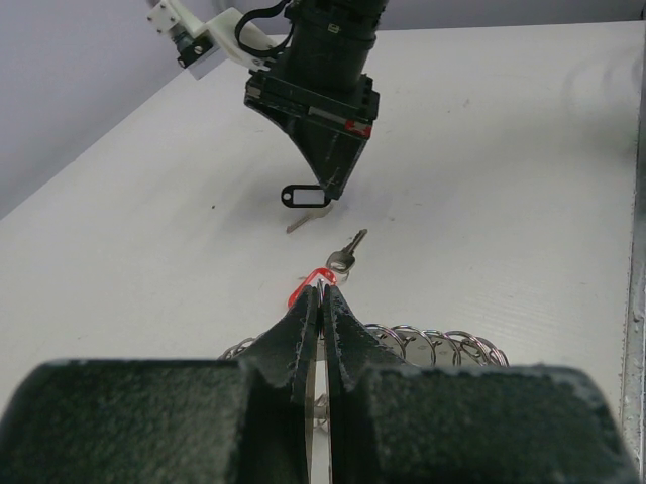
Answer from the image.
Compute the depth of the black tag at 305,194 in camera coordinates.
Roughly 38.1 cm.
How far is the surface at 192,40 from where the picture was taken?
Roughly 28.5 cm.
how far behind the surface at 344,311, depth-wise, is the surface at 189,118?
Roughly 48.1 cm.
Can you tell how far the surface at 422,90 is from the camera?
Roughly 50.3 cm.
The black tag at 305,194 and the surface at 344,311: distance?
Roughly 27.5 cm.
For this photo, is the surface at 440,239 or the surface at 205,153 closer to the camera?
The surface at 440,239.
